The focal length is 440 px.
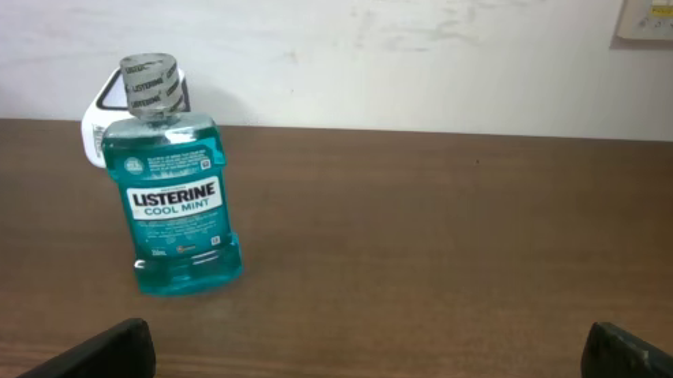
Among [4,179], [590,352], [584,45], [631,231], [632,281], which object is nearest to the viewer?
[590,352]

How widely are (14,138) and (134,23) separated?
216mm

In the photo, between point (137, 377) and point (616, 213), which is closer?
point (137, 377)

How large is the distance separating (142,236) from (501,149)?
0.454m

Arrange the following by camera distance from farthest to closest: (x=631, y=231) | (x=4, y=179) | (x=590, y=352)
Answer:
(x=4, y=179), (x=631, y=231), (x=590, y=352)

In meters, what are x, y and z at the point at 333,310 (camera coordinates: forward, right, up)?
(0.333, -0.001, -0.090)

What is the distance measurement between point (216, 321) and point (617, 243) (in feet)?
1.193

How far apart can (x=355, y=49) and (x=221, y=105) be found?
0.669 feet

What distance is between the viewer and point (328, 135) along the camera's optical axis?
61.2 cm

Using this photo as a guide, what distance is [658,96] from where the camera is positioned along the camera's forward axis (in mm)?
578

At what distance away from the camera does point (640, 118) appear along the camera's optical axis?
596mm

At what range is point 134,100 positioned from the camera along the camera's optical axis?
0.277 metres

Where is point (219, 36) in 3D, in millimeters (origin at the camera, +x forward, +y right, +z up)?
(580, -151, 198)

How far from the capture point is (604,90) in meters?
0.580

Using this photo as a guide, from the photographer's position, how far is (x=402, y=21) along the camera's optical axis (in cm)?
55.2

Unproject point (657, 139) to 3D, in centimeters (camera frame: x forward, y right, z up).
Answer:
(61.2, 46.9, 7.2)

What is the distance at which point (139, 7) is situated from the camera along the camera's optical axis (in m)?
0.568

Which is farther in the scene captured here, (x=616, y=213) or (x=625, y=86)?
(x=625, y=86)

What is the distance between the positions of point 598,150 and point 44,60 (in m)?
0.761

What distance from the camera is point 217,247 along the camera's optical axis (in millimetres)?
337

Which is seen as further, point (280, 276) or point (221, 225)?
point (280, 276)

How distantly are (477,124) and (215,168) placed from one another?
43.0 cm

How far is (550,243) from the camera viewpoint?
40.2 cm
